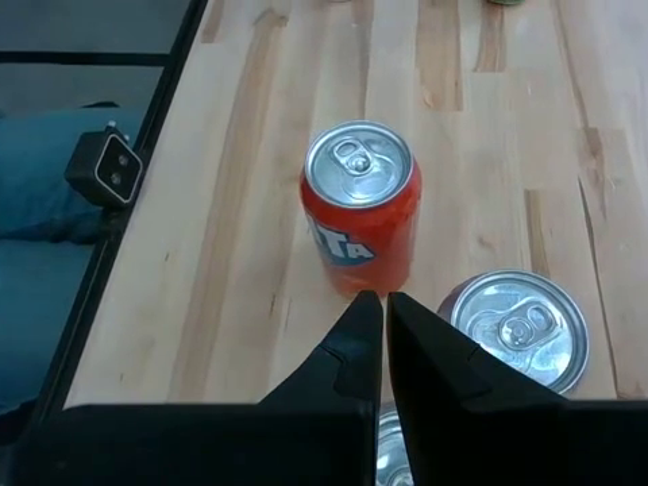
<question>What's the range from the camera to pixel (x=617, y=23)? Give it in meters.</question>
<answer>Around 0.402 m.</answer>
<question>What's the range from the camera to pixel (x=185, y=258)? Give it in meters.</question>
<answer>Around 0.348 m.</answer>
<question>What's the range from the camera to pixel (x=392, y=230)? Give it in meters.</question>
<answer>Around 0.224 m.</answer>
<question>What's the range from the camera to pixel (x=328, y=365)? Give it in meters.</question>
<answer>Around 0.069 m.</answer>
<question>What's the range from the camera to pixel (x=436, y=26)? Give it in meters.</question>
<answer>Around 0.430 m.</answer>
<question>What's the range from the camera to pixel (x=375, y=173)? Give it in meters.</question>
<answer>Around 0.217 m.</answer>
